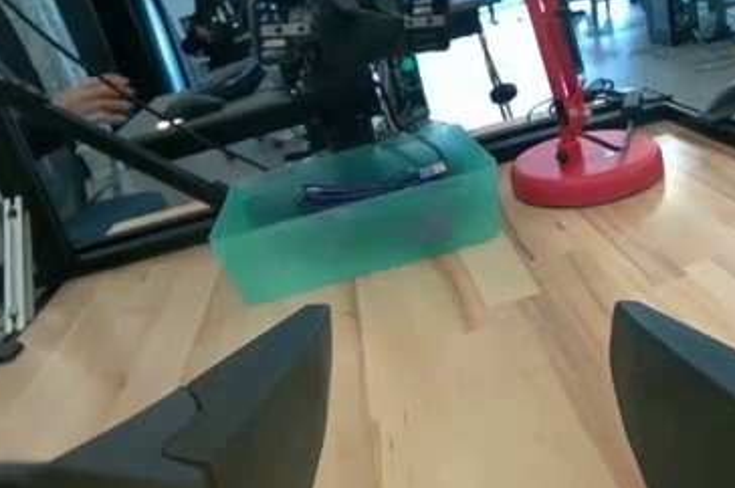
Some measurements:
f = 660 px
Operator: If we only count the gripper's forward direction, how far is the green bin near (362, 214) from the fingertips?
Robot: The green bin near (362, 214) is 42.4 cm ahead.
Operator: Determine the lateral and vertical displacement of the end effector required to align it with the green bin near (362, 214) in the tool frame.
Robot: Shift 5.6 cm to the left and 13.5 cm down.
